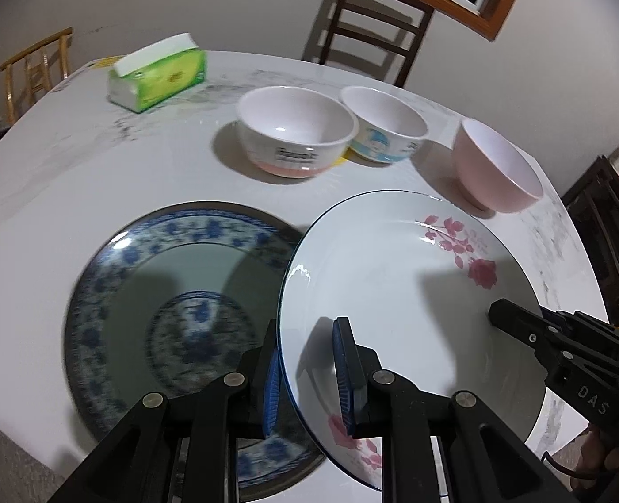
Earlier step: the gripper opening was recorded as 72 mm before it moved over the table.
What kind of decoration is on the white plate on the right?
Pink flowers and leaves

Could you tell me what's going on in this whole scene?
A black gripper is reaching over a pale marbled table with two plates on it, one dark with a blue pattern and one white with pink flowers. Three bowls sit behind them, and a green pack of tissues is near the far edge. Wooden chairs stand around the table.

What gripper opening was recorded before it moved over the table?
72 mm

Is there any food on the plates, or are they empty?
Both plates are empty.

Does the green tissue pack at <158, 74> lie beyond 20in of the camera? Return a boolean.
False

